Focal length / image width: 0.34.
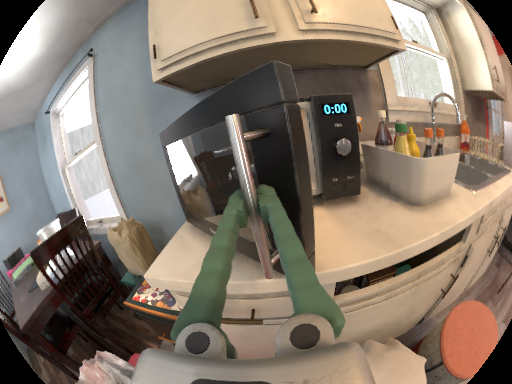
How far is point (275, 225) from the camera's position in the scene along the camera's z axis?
0.347 feet

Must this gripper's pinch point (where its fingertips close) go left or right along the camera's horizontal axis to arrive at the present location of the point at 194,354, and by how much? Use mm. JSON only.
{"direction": "left", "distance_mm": 17}

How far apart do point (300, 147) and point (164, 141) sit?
36.1cm

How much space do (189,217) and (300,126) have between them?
15.55 inches

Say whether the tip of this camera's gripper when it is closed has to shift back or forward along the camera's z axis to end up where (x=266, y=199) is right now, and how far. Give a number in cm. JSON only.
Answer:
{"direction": "back", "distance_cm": 3.0}

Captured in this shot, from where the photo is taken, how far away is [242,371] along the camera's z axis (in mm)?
22

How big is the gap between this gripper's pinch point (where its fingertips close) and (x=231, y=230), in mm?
63

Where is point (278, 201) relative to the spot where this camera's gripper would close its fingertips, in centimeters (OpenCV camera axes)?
(2.1, 0.0, -3.6)

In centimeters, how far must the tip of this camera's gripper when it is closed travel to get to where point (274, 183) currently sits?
2.8

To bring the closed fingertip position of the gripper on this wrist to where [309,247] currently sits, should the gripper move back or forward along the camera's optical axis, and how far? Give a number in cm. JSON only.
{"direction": "forward", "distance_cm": 2.2}

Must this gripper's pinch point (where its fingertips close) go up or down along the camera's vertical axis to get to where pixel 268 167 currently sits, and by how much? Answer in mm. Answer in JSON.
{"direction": "up", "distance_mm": 33}

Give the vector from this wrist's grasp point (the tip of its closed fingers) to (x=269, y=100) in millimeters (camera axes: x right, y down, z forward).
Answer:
(15, -91, -32)

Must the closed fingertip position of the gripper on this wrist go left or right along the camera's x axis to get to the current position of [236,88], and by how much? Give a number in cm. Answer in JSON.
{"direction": "left", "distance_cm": 1.8}

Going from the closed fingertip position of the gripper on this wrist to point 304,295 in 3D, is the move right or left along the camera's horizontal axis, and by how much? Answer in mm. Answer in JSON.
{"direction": "right", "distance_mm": 21}

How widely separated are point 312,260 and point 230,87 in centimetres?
23.6

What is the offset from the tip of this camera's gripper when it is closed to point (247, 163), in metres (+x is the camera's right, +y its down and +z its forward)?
(-0.004, -0.031, -0.035)

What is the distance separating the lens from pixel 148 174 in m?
0.878

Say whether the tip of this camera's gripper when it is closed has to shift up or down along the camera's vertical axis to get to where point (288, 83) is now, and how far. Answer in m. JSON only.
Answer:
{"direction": "up", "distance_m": 0.108}

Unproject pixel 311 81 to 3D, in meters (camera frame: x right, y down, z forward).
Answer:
(0.254, -0.505, 0.646)

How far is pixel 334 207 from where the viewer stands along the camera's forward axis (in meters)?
0.415
